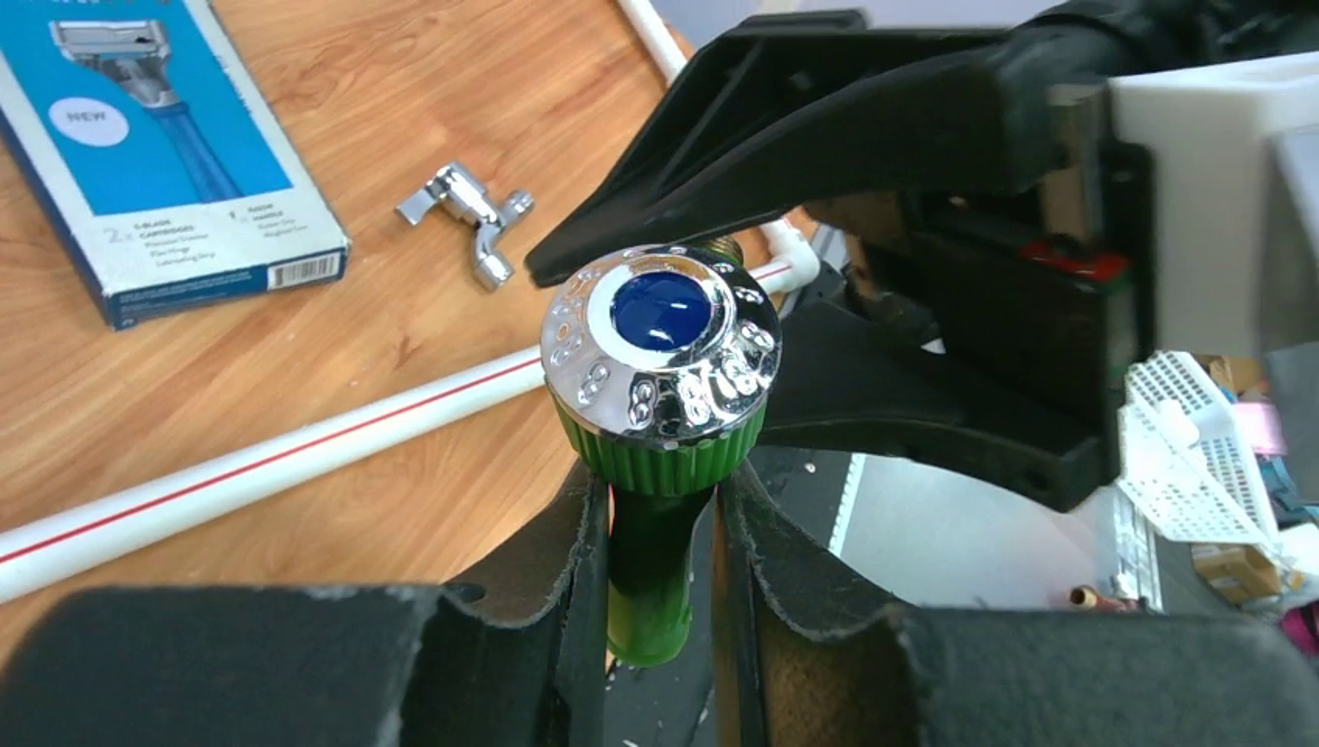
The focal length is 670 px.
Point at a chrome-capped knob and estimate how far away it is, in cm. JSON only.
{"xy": [666, 358], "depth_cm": 9.8}
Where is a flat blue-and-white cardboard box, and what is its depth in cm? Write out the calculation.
Position in the image: (154, 154)
Endpoints: (47, 209), (257, 90)
Apparent span = sqrt((257 - 47)^2 + (209 - 90)^2) = 241 px
Physical span ≈ 12.4 cm
Depth = focal length * physical span / apparent span = 670 * 12.4 / 241 = 34.5 cm
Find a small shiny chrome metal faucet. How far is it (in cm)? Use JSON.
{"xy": [468, 210], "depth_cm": 44.3}
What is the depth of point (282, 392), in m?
0.348
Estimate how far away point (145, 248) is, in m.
0.310
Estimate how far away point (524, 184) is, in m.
0.505
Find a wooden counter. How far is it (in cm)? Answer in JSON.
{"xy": [389, 94], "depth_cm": 46.9}
